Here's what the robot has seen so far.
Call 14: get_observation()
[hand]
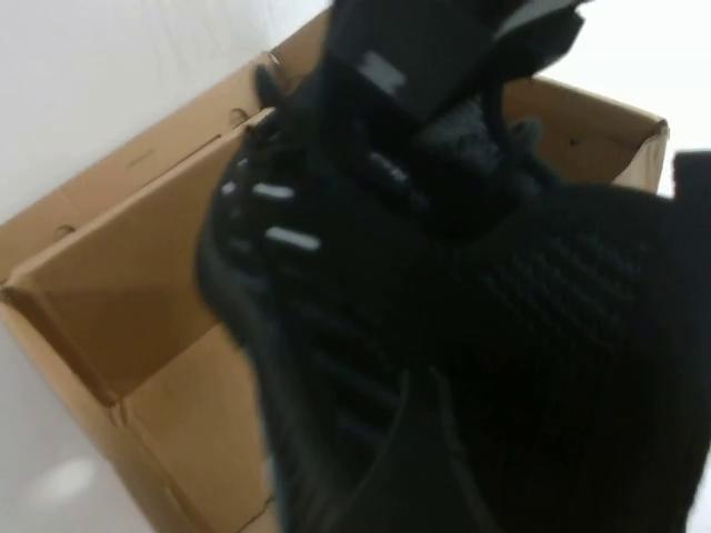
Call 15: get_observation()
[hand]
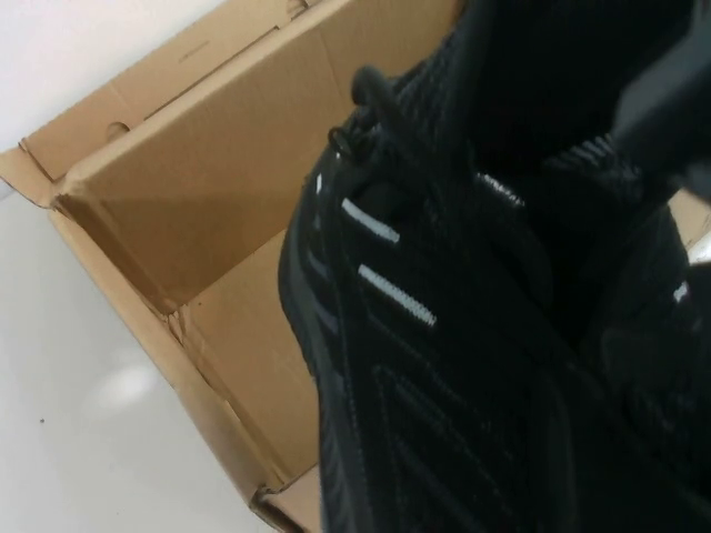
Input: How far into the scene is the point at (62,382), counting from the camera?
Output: I'd estimate 455 millimeters.
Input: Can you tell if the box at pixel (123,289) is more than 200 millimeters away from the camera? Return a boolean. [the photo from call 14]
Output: true
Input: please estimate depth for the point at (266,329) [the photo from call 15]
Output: 437 millimeters, roughly.
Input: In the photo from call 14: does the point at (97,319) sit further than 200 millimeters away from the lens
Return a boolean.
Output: true
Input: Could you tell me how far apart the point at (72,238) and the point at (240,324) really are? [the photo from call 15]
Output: It comes to 130 millimeters.
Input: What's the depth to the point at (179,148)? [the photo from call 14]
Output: The depth is 626 millimeters.
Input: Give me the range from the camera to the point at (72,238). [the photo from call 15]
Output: It's 345 millimeters away.
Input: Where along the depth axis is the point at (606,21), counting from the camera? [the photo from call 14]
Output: Roughly 656 millimeters from the viewpoint.
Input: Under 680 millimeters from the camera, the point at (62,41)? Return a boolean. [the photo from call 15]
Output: true
